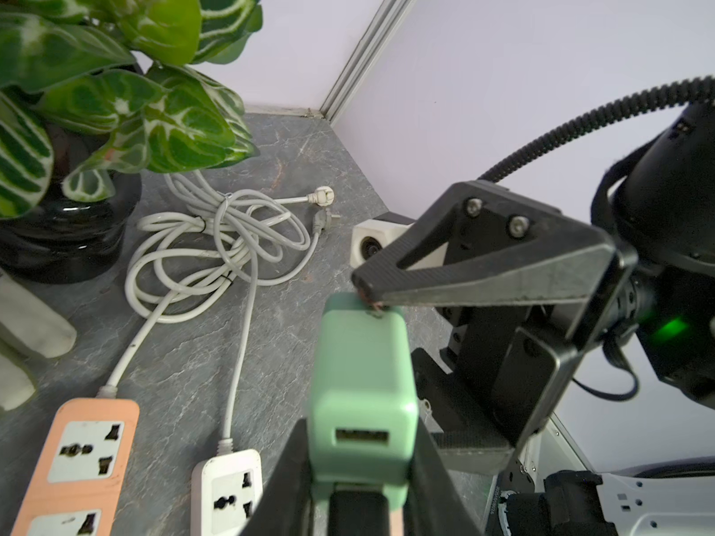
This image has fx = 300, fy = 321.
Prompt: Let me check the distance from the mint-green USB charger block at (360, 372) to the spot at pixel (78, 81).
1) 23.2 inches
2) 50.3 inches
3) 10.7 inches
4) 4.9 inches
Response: 4

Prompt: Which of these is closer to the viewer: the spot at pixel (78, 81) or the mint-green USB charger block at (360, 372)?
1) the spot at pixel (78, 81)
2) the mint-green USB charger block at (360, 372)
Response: 2

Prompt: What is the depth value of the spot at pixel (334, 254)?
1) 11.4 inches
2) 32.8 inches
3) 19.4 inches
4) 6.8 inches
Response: 3

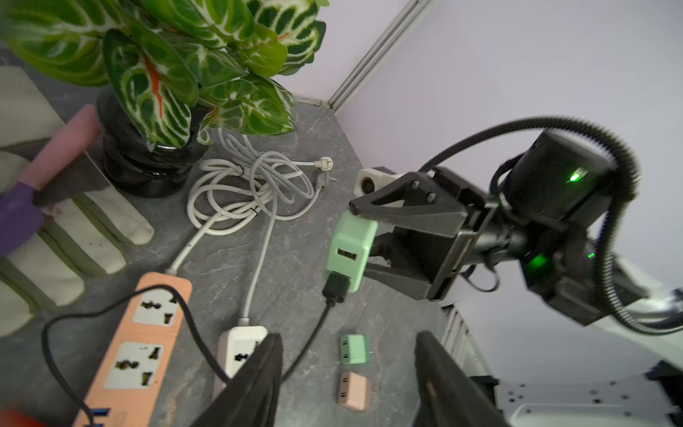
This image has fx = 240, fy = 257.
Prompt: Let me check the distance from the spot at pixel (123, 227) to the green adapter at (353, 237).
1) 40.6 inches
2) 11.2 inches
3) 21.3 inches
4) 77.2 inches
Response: 2

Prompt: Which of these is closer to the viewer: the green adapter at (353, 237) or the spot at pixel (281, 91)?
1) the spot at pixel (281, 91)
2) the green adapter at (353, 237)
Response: 2

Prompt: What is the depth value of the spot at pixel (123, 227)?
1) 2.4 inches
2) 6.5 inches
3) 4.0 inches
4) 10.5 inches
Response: 4

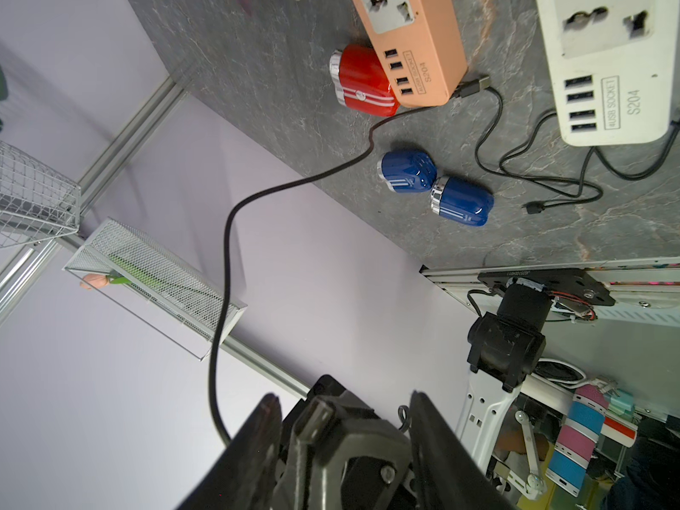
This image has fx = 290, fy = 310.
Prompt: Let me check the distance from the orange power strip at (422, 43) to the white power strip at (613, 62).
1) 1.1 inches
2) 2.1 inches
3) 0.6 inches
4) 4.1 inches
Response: 4

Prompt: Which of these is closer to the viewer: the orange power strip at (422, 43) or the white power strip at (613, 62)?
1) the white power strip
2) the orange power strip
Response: 1

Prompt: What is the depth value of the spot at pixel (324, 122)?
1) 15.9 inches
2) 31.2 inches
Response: 1

